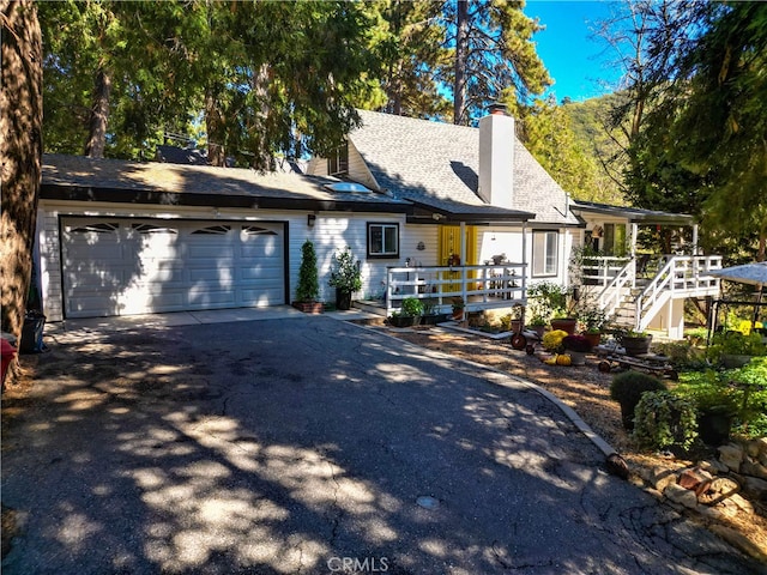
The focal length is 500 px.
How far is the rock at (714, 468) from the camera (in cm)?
473.0
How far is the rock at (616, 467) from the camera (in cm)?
453.5
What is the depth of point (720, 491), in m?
4.36
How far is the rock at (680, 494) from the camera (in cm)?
421.9
